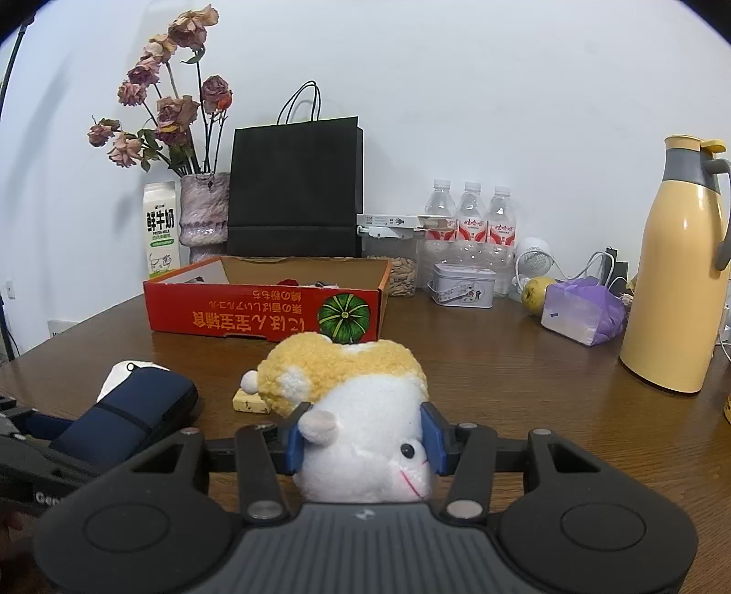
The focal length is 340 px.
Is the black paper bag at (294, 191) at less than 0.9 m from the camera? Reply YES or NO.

YES

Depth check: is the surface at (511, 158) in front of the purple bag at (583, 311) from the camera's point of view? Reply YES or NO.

NO

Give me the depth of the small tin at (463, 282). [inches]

I'd say 21.9 in.

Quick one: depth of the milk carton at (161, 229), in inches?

I'd say 22.3 in.

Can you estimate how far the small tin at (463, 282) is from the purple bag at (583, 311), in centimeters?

About 21.1 cm.

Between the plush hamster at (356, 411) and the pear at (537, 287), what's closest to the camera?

It's the plush hamster.

